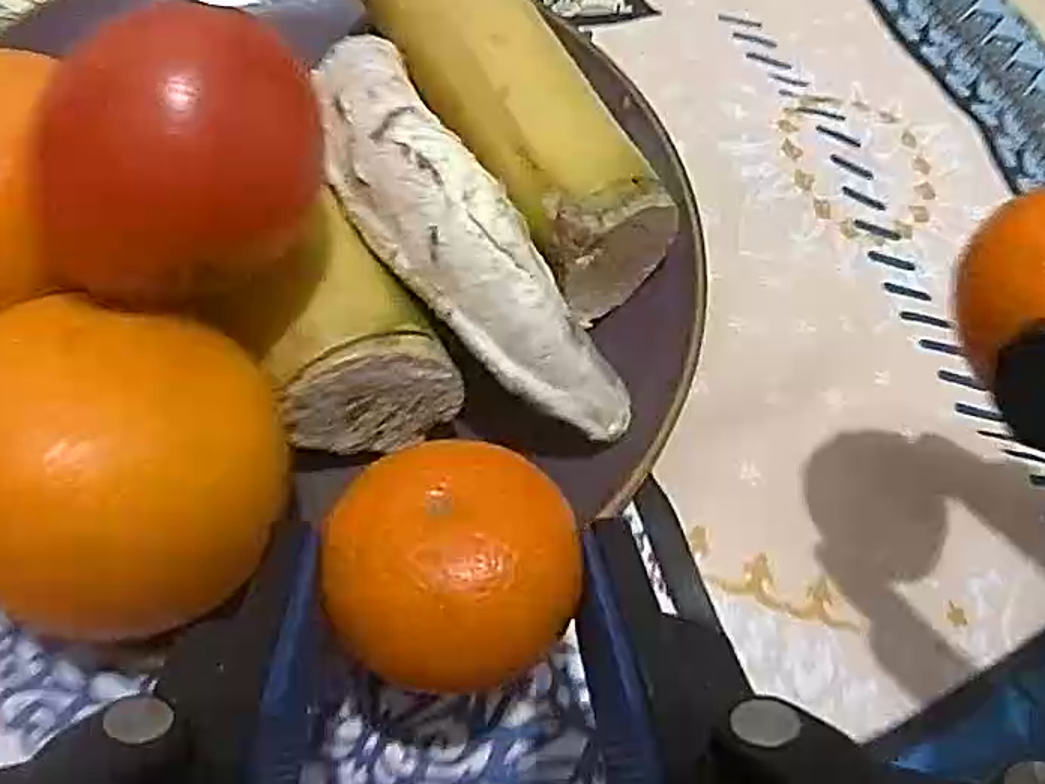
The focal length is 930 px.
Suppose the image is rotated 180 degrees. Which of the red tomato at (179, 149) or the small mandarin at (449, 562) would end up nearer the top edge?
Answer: the small mandarin
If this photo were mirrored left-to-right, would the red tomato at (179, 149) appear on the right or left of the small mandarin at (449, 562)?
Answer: right
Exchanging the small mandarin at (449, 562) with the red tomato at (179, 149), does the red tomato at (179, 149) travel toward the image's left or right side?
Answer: right
